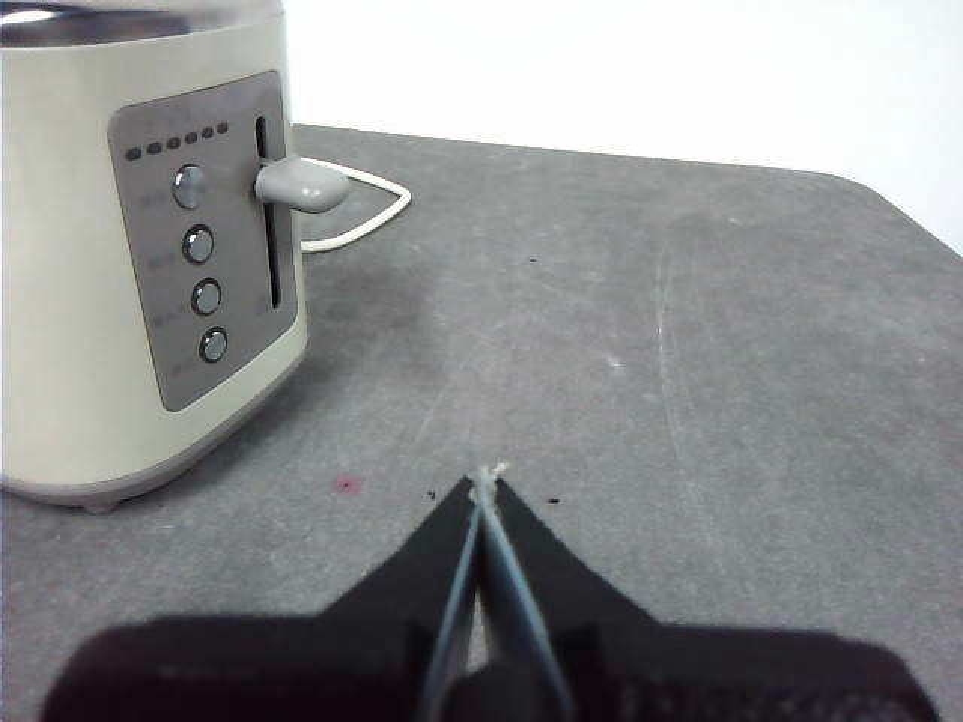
Query: What's the planar correction from the current tool axis to the button seen at column 188, row 187?
A. right 101 millimetres, down 44 millimetres
B. right 101 millimetres, up 44 millimetres
C. left 101 millimetres, down 44 millimetres
D. left 101 millimetres, up 44 millimetres
Result: D
Query: Tool tip moves 200 millimetres along its heading. Still short of the toaster afterwards?
A. Yes
B. No
Result: B
Query: What's the approach distance from the fingertips to the button seen at column 188, row 187?
A. 117 millimetres
B. 240 millimetres
C. 1010 millimetres
D. 492 millimetres
Result: A
Query: Estimate depth: the lever.
A. 1322 millimetres
B. 759 millimetres
C. 436 millimetres
D. 251 millimetres
Result: D
